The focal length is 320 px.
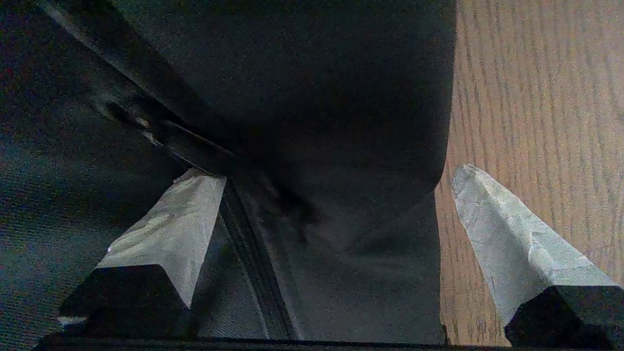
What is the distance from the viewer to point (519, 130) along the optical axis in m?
0.21

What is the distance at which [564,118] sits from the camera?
0.679 ft

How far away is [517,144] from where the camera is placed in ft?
0.69

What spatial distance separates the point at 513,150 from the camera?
8.35 inches

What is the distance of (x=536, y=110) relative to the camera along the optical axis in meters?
0.21

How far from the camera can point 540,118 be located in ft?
0.69

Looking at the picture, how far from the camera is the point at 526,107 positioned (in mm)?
206

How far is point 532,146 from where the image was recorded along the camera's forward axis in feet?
0.70
